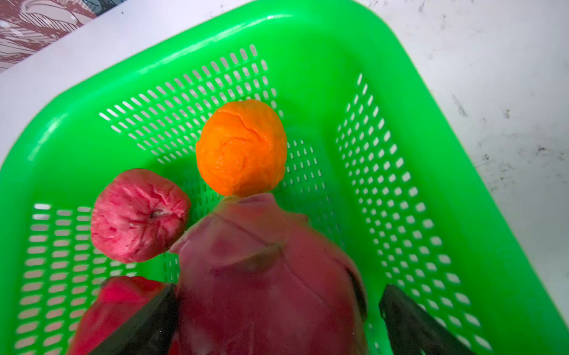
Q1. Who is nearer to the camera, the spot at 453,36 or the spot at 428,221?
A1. The spot at 428,221 sits closer.

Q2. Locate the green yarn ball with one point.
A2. I don't see any green yarn ball in this image.

